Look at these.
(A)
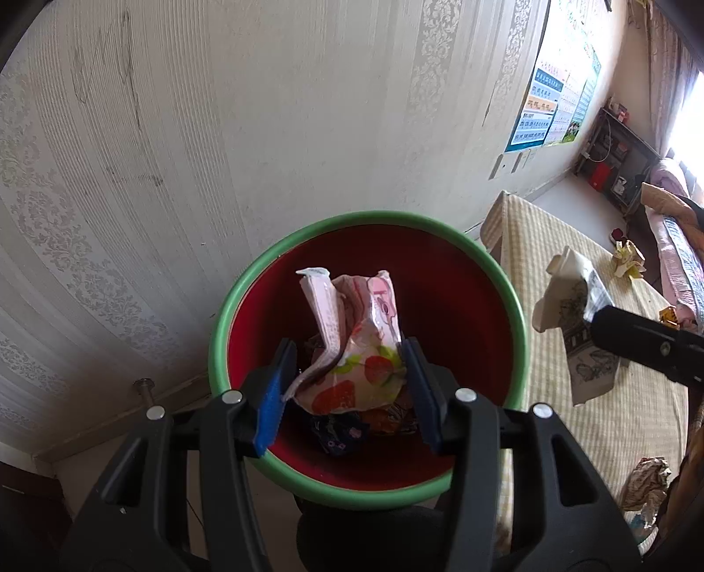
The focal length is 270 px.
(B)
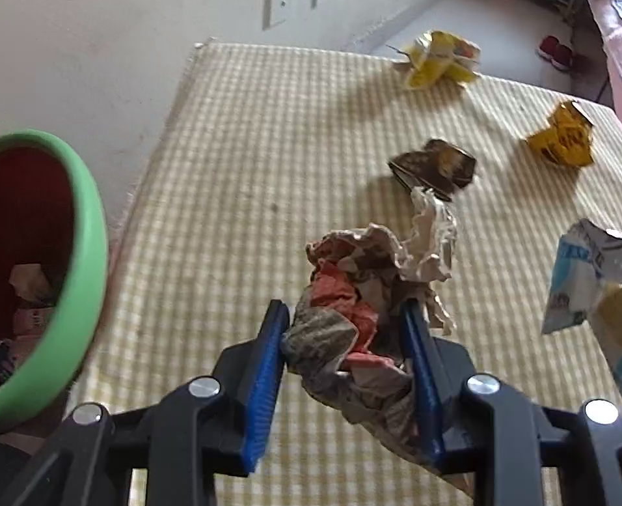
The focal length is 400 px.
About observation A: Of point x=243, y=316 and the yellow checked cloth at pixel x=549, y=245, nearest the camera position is point x=243, y=316.
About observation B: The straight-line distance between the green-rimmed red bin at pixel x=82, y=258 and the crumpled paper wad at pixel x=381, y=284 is 19.0 cm.
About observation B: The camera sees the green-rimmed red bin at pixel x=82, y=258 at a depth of 21.7 cm.
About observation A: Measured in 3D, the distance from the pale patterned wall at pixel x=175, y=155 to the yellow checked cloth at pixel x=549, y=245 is 47.4 cm.
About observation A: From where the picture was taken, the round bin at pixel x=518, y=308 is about 19.1 cm away.
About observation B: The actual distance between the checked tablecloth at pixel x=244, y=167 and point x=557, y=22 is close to 245.0 cm.
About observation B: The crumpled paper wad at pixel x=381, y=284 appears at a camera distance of 11.6 cm.
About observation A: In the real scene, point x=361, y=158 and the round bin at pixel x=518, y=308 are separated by 29.1 cm, point to point.
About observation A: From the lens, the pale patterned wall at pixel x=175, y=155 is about 20.9 cm away.
